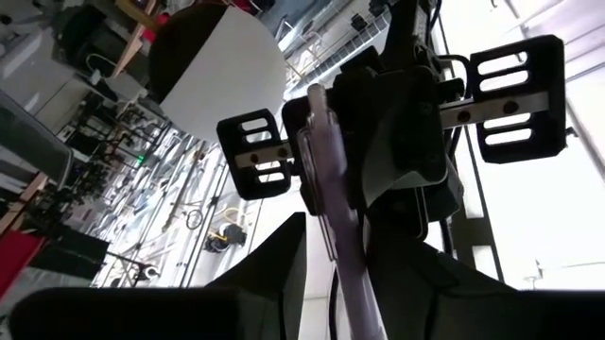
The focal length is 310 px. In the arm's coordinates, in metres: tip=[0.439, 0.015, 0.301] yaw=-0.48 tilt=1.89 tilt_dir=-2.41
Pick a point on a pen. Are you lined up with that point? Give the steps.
Pen: pixel (345, 255)
Going straight down, the gripper lands at: (333, 223)
Error right in the image: about -0.001 m
Error up in the image: about 0.010 m, after correcting for the viewing angle (in raw pixels, the point is below the landing spot)
Image right, in the arm's axes = (cos(yaw), sin(yaw)) = (cos(-0.48), sin(-0.48)) = (0.887, -0.462)
Image up, in the arm's axes = (-sin(yaw), cos(yaw)) = (0.462, 0.887)
Move = error right * image right + error up * image up = -0.001 * (0.887, -0.462) + 0.010 * (0.462, 0.887) = (0.004, 0.009) m
Target = tip + move = (0.439, 0.015) + (0.004, 0.009) = (0.443, 0.024) m
Distance to move = sqrt(0.004^2 + 0.009^2) = 0.010 m
Lined up (within 0.02 m)? 0.010 < 0.02, so yes
